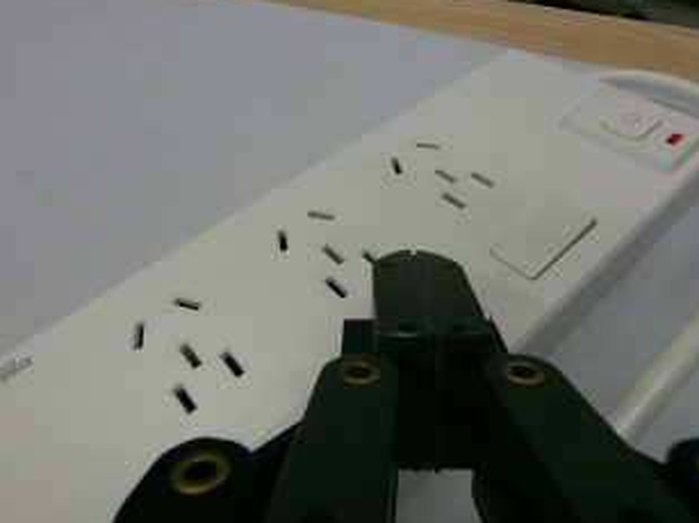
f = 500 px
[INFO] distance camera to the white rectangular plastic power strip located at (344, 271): 12.8 centimeters.
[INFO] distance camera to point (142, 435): 10.6 centimeters.
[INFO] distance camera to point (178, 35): 28.5 centimeters.
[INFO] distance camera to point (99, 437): 10.7 centimeters.
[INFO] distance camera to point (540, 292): 11.8 centimeters.
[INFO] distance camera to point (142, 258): 17.4 centimeters.
